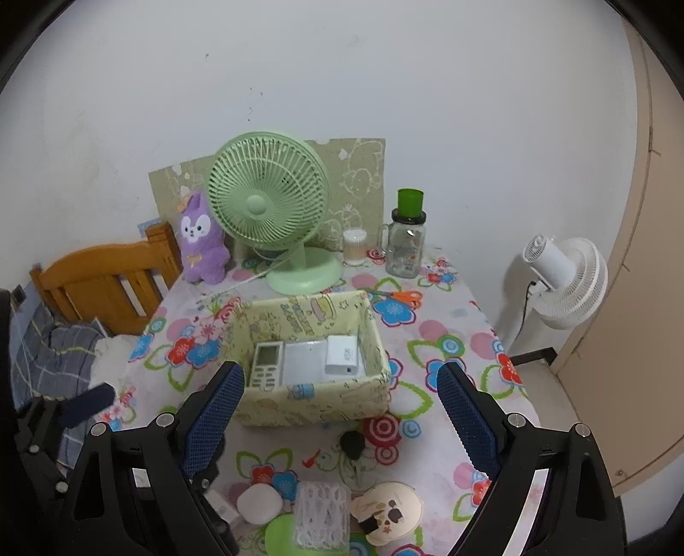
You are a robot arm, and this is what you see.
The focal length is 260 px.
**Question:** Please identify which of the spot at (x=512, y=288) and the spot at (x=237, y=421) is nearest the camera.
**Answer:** The spot at (x=237, y=421)

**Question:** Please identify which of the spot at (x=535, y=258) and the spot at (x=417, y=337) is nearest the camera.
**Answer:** The spot at (x=417, y=337)

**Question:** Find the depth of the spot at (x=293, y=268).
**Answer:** ~57.8 cm

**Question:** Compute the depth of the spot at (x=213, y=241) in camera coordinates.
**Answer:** ~55.3 cm

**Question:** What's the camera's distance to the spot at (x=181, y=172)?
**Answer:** ~52.0 cm

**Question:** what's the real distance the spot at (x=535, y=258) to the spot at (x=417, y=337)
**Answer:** ~43.8 cm

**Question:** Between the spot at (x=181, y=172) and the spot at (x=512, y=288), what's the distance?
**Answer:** ~109.5 cm

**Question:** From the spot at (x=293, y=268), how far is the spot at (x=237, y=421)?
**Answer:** ~35.1 cm

